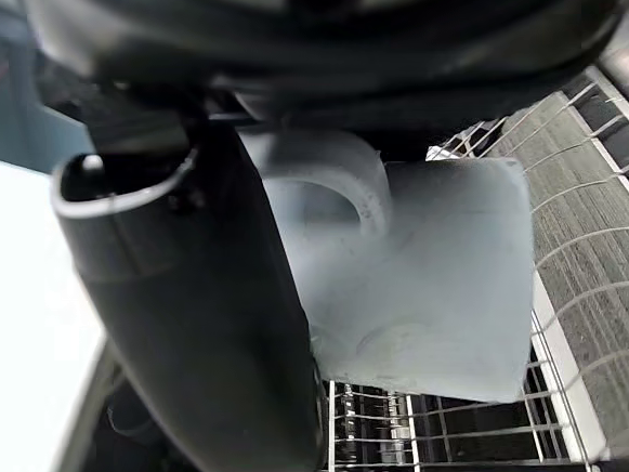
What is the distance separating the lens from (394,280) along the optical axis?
8.3 cm

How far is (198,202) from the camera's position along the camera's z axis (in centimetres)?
4.9

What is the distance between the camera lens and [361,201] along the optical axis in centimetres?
7.4

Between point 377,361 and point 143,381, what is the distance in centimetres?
5.3

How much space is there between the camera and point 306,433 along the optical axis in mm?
76

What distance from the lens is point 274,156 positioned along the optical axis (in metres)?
0.070

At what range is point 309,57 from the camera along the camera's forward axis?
46mm

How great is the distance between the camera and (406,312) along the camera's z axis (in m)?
0.082

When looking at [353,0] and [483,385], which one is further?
[483,385]

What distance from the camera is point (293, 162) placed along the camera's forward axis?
0.069 m

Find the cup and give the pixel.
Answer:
(442, 295)

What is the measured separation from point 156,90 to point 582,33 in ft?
0.203

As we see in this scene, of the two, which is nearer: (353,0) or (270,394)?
(353,0)

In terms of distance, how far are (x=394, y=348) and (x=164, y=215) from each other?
0.206ft

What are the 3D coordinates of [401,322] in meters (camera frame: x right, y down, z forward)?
(0.022, 0.022, 0.082)

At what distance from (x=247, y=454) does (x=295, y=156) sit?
0.064 m

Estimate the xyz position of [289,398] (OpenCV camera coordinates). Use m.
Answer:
(-0.005, 0.035, 0.070)
